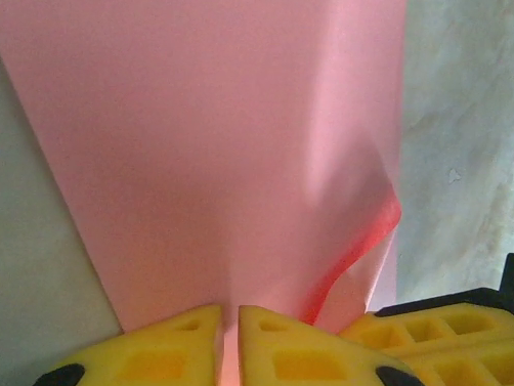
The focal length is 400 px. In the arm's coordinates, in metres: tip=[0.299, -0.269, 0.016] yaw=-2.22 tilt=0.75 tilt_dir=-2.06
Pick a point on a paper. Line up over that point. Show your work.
Paper: at (213, 113)
Going straight down, the gripper lands at: (225, 321)
Gap right in the image: about -0.004 m
Gap up in the image: about 0.050 m
Image right, in the arm's axes = (cos(yaw), sin(yaw)) = (cos(-2.22), sin(-2.22)) = (-0.605, -0.797)
Image up, in the arm's axes = (-sin(yaw), cos(yaw)) = (0.797, -0.605)
Move = gap right * image right + gap up * image up = -0.004 * (-0.605, -0.797) + 0.050 * (0.797, -0.605) = (0.042, -0.027) m
New position = tip + move = (0.299, -0.269) + (0.042, -0.027) = (0.341, -0.296) m
Distance to move = sqrt(0.042^2 + (-0.027)^2) = 0.050 m
Lined up already (within 0.02 m)? 0.050 >= 0.02, so no
